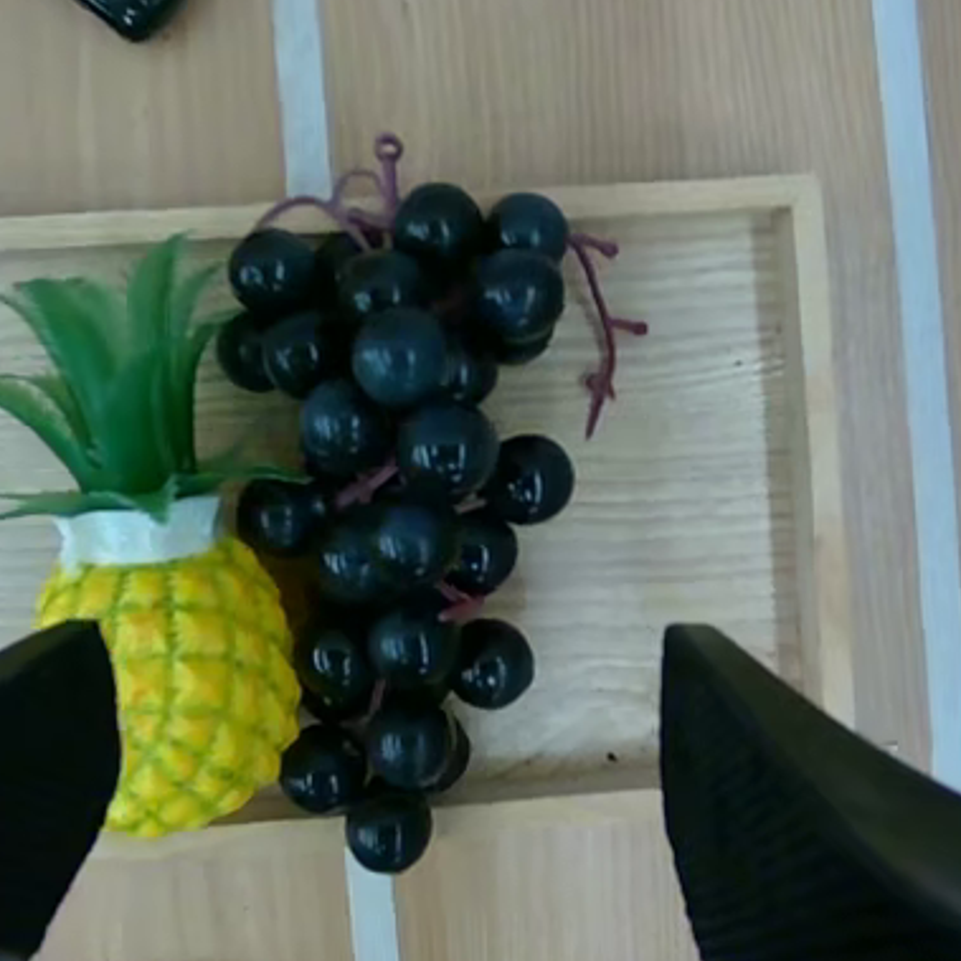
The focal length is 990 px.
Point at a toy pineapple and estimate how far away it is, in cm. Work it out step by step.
Location: (183, 607)
Endpoints: (68, 280), (222, 814)
Span in the image = √((222 - 68)² + (814 - 280)²) = 556 px
Physical span ≈ 11.9 cm
Depth = focal length · physical span / span in the image = 990 · 11.9 / 556 = 21.2 cm
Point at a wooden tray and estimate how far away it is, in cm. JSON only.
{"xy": [703, 518], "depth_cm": 26.5}
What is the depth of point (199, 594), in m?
0.210
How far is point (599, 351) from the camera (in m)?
0.263
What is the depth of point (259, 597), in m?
0.225
